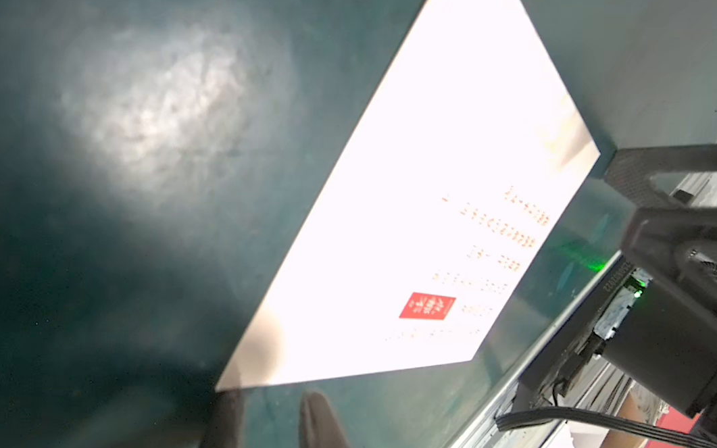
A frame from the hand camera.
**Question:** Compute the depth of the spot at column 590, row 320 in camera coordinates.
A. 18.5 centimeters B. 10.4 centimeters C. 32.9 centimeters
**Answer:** C.

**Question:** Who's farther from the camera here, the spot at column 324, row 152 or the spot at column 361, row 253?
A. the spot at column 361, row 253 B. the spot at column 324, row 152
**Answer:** A.

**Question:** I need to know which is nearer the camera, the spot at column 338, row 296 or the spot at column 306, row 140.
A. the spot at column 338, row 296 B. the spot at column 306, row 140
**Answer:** B.

